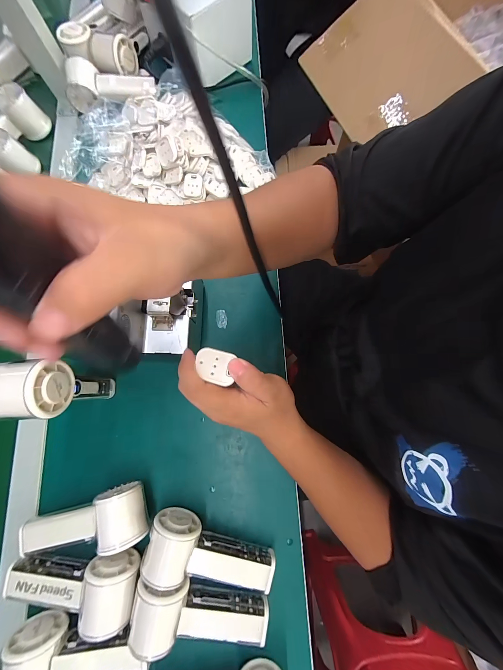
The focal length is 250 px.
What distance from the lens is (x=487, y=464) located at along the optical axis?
165mm

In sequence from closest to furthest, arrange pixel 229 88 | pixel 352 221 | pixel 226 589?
pixel 352 221 → pixel 226 589 → pixel 229 88

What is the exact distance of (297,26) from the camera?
639mm

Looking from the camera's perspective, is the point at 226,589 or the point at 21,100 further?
the point at 21,100

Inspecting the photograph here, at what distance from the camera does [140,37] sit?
460mm

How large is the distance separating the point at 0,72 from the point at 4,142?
8.07 inches

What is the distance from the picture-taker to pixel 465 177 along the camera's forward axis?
0.605 feet

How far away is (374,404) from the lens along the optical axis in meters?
0.27

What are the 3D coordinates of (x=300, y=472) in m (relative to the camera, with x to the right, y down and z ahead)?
(0.055, 0.155, 0.280)

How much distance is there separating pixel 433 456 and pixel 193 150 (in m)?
0.51

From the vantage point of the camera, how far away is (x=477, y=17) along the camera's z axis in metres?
0.49

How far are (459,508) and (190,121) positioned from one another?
0.60 meters

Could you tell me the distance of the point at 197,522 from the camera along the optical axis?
31.3 centimetres

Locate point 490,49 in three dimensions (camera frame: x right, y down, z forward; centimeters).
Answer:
(46.0, -55.1, 48.0)

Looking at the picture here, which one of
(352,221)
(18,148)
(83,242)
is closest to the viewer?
(83,242)

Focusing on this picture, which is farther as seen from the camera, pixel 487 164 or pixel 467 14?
pixel 467 14

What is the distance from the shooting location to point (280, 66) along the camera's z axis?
0.71 m

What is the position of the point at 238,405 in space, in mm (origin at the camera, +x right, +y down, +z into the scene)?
(-12, 64, 226)

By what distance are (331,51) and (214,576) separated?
0.80 m

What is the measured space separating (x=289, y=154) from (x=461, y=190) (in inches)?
28.74

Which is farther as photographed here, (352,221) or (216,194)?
(216,194)

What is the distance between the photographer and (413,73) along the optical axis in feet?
1.30

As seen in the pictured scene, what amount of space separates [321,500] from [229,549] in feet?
0.43
